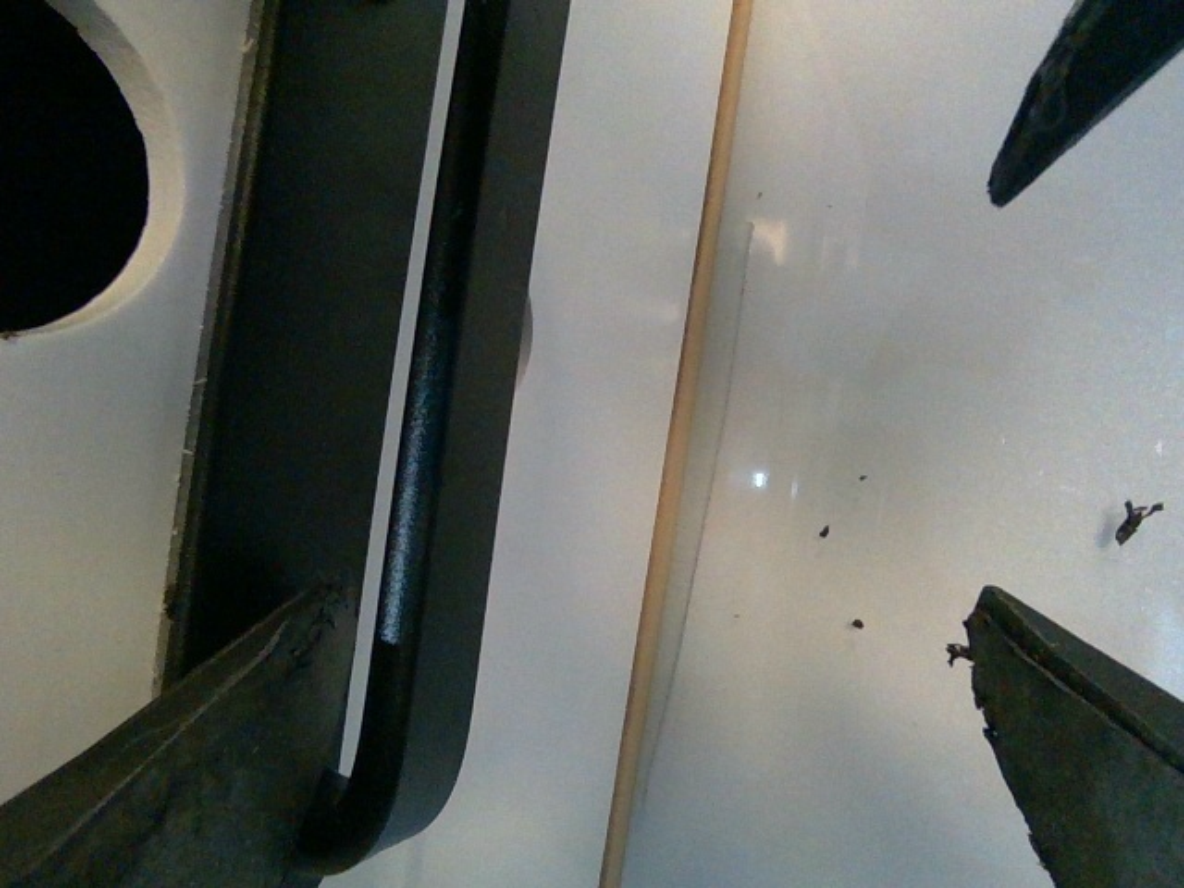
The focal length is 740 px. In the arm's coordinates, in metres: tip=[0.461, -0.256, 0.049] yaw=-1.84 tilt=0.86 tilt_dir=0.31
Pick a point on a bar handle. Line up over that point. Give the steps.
Bar handle: at (417, 428)
Spot straight below the gripper: (862, 596)
Offset right in the picture ≈ -0.012 m
Offset up in the picture ≈ 0.021 m
Picture right, in the arm's axes = (cos(yaw), sin(yaw)) = (cos(-1.84), sin(-1.84)) = (-0.266, -0.964)
Picture up, in the arm's axes = (-sin(yaw), cos(yaw)) = (0.964, -0.266)
Move = offset right · picture right + offset up · picture up = -0.012 · (-0.266, -0.964) + 0.021 · (0.964, -0.266) = (0.023, 0.006) m
New position = tip + move = (0.461, -0.256) + (0.023, 0.006) = (0.484, -0.250) m
Length of the move = √(0.023² + 0.006²) = 0.024 m
Lined up before the move (within 0.02 m)? 0.024 ≥ 0.02, so no
